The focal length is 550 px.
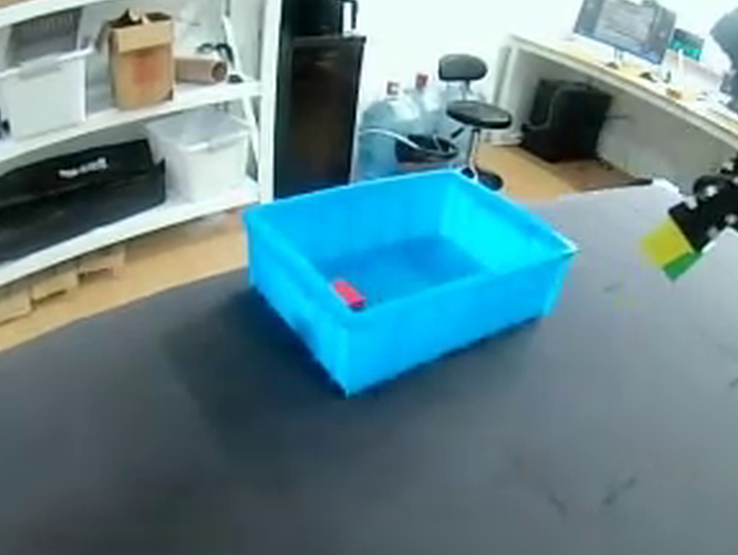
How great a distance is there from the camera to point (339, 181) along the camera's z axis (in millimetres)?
2309

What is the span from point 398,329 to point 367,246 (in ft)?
0.575

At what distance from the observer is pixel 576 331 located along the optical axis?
1.502 feet

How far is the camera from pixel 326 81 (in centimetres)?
201.5

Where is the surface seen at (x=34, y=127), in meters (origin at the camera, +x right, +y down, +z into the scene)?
(-0.958, -0.492, 1.327)

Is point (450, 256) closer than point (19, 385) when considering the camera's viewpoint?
No

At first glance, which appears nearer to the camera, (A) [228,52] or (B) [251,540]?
(B) [251,540]

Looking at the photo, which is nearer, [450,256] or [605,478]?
[605,478]

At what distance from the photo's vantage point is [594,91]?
9.227 feet

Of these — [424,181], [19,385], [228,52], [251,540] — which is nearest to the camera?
[251,540]

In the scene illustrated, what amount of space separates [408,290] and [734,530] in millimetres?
328

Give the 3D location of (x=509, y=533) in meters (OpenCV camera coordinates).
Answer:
(0.081, 0.146, 0.282)

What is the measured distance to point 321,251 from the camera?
49.0 cm

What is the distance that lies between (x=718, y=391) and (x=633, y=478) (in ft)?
0.547

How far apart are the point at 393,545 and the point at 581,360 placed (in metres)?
0.239

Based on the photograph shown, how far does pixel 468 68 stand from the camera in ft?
7.838

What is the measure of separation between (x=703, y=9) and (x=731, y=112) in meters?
0.885

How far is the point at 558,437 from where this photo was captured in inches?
13.73

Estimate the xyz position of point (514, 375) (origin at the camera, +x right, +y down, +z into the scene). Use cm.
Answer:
(11.1, 7.3, 39.9)

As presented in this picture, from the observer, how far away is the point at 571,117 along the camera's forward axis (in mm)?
2853

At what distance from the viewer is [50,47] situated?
1274 millimetres

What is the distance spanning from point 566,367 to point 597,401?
0.132 ft

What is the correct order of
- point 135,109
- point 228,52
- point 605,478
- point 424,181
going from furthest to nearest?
point 228,52
point 135,109
point 424,181
point 605,478
